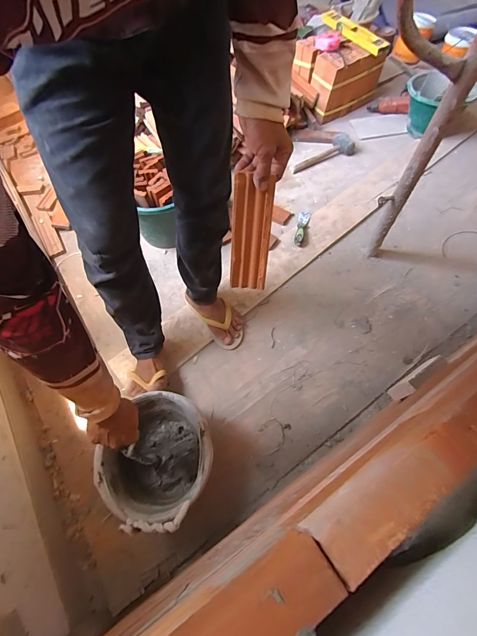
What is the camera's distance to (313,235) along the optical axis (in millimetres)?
1157

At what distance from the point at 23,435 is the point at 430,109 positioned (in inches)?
68.61

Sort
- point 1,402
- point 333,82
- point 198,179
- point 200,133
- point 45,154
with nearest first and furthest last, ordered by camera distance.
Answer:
point 45,154, point 200,133, point 198,179, point 1,402, point 333,82

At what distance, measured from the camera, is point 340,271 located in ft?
3.518

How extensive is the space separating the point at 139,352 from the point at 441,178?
1.356 m

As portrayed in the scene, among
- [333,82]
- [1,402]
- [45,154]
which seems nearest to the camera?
[45,154]

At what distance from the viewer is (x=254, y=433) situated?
2.725ft

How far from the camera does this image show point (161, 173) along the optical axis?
1.003 metres

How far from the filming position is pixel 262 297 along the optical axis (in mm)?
1036

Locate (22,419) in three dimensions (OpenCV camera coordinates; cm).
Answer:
(-56.5, 26.5, 83.0)

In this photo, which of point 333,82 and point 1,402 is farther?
point 333,82

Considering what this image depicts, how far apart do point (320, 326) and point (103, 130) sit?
0.745 metres

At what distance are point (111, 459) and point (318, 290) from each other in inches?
29.79

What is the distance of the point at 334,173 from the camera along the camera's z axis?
131.1cm

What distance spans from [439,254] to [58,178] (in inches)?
45.02

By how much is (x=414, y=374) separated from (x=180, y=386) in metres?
0.605

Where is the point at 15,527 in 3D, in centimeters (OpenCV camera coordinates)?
(-42.7, 40.1, 60.7)

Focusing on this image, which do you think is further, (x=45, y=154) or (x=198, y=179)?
(x=198, y=179)

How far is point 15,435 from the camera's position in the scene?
2.585 ft

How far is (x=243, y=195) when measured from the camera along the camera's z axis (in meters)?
0.490

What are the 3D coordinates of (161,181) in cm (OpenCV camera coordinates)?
(-24.1, -42.8, 99.5)

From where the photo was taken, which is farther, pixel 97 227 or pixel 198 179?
pixel 198 179

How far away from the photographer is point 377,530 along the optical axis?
0.113m
